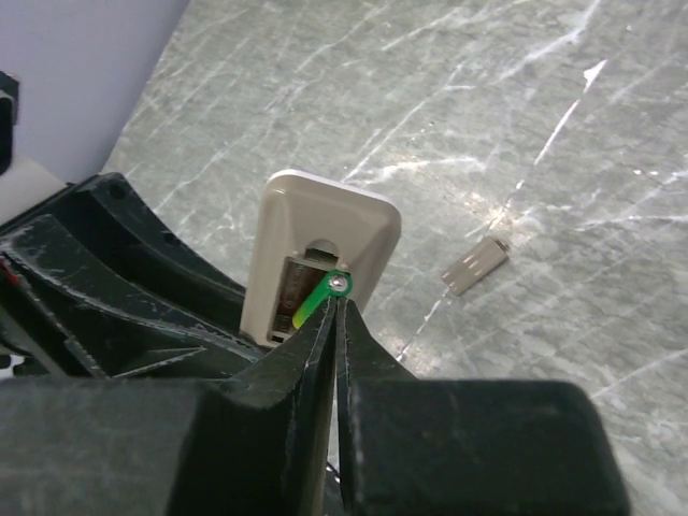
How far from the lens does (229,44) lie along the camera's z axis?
1.722ft

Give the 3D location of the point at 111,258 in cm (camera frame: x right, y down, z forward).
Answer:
(-11.5, 0.1, 20.1)

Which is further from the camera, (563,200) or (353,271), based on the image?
(563,200)

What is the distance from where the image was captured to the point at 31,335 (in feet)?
0.588

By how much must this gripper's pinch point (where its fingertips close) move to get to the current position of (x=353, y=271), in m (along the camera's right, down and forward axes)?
(0.006, -0.013, 0.001)

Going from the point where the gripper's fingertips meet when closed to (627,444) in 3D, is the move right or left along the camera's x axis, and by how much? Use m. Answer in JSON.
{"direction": "right", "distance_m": 0.025}

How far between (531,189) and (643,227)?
0.086 m

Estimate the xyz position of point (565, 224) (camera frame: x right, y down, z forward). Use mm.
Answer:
(173, -25, 340)

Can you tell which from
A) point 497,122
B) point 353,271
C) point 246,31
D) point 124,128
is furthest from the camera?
point 124,128

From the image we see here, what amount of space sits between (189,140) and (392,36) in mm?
281

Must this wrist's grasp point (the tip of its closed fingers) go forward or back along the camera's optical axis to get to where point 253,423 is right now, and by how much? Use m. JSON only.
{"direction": "back", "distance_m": 0.097}

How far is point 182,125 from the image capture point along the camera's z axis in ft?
1.785

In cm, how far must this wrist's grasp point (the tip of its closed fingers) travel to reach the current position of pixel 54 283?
11.1

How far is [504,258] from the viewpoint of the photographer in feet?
1.171

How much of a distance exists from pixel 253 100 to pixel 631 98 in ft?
1.251

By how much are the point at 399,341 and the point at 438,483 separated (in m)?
0.366

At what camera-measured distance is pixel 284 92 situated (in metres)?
0.479

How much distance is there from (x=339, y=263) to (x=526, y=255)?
0.827 feet

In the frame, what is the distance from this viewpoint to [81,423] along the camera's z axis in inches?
1.25

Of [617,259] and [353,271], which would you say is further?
[617,259]

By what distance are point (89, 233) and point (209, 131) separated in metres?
0.364

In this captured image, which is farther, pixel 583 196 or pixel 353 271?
pixel 583 196

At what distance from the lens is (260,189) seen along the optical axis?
0.477 metres

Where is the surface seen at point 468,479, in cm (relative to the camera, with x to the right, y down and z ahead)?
(0.8, 1.6, 2.9)

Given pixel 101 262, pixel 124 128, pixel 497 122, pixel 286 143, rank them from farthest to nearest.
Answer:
1. pixel 124 128
2. pixel 286 143
3. pixel 497 122
4. pixel 101 262

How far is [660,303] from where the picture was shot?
1.007ft

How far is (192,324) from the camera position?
7.21 inches
